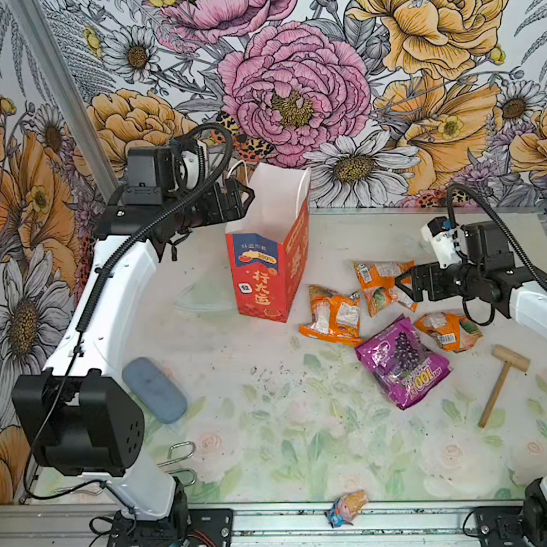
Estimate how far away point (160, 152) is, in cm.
62.1
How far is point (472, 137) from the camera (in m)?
1.103
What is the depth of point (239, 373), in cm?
94.8
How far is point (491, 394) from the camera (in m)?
0.906
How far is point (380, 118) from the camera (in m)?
1.060
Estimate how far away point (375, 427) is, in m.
0.874
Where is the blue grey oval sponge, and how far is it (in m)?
(169, 404), 0.879 m
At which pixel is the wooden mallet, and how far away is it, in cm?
(511, 358), 94.2 cm
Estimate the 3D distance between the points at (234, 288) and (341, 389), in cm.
30.2
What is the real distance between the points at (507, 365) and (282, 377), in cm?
46.6
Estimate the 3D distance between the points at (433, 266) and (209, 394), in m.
0.508
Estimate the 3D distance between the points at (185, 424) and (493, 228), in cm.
67.2
